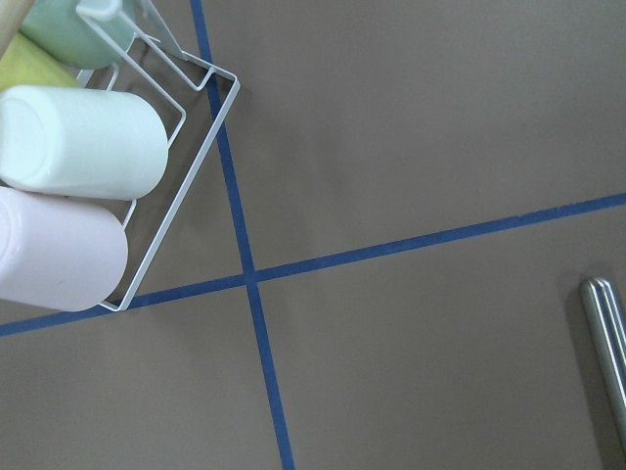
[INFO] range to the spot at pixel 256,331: 384 millimetres
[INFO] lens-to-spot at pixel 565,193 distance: 384 millimetres
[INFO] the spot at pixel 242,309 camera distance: 386 millimetres
